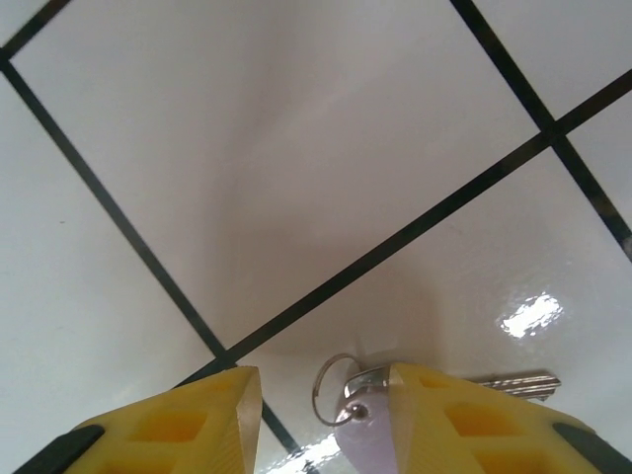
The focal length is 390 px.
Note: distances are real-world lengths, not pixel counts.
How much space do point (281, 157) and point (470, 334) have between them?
0.214 ft

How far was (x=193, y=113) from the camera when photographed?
99 millimetres

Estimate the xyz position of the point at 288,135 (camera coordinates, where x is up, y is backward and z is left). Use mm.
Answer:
(26, -97, 7)

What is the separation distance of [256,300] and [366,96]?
0.193 feet

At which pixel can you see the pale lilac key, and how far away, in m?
(360, 436), 0.103 m

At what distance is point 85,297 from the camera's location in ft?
0.358

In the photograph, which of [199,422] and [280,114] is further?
[280,114]

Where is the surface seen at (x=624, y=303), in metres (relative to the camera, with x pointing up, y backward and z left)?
(-0.015, -0.093, -0.074)

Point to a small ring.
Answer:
[331, 388]

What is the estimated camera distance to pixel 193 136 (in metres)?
0.100

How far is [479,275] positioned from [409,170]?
0.031m

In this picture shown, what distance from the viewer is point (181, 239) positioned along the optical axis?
0.340 feet

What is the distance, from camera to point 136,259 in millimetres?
106

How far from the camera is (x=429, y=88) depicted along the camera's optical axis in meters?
0.092

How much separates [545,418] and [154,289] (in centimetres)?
9.4

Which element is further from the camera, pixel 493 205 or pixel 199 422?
pixel 493 205

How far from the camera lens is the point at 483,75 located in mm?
90

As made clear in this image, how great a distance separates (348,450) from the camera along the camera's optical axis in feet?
0.344
